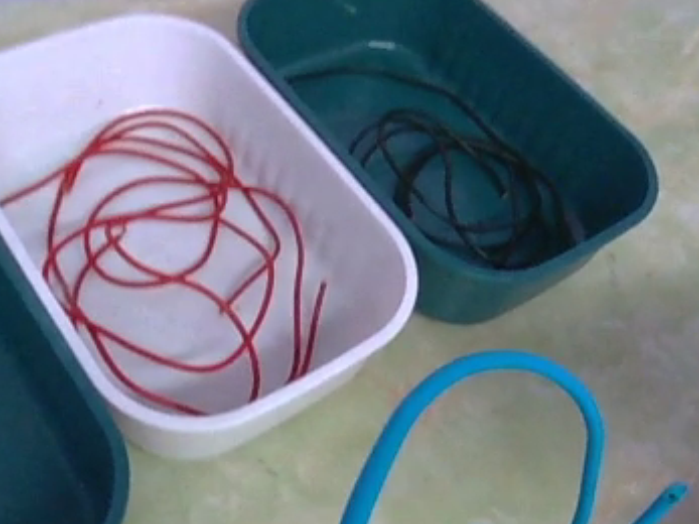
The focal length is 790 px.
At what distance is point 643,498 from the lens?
405 mm

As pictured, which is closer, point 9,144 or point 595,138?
point 9,144

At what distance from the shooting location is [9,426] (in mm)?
349

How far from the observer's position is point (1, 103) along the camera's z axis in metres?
0.417

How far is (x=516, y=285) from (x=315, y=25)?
0.776 ft

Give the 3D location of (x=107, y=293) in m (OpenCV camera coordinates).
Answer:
(-0.127, 0.016, 0.404)

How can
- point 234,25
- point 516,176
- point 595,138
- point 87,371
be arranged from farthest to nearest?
point 234,25
point 516,176
point 595,138
point 87,371

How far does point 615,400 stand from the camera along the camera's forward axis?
437 millimetres

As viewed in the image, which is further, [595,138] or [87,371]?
[595,138]

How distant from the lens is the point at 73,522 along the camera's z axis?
1.082ft

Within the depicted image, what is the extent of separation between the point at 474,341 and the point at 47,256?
234 millimetres

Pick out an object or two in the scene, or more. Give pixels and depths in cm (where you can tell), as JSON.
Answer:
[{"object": "teal-blue cable", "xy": [514, 361]}, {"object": "white bin", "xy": [379, 303], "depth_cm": 39.0}, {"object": "black cable", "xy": [466, 180]}, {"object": "red cable", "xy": [164, 248]}]

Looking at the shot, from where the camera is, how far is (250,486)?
0.363 metres

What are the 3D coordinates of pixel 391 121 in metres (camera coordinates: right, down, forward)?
(0.026, -0.089, 0.518)

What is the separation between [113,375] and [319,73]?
0.261 meters

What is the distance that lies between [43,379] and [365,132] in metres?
0.247

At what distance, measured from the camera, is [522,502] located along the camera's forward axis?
0.389 meters

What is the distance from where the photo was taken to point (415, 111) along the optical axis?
0.502m
